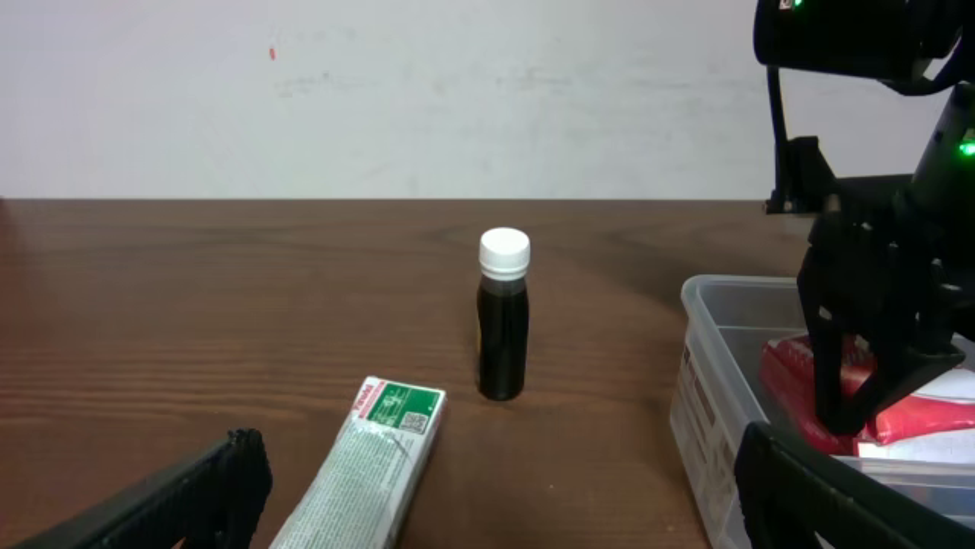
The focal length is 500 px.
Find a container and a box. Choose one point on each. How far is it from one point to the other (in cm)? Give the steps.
Container: at (742, 307), depth ≈ 28.3 cm
Box: at (351, 511), depth ≈ 23.3 cm
Offset across the image ≈ 23.1 cm
Depth offset = 28.3 - 23.3 = 5.0 cm
Distance = sqrt(offset across the image^2 + depth offset^2) = sqrt(23.1^2 + 5.0^2) = 23.6 cm
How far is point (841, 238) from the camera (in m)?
0.20
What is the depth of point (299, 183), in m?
0.60
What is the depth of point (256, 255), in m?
0.49
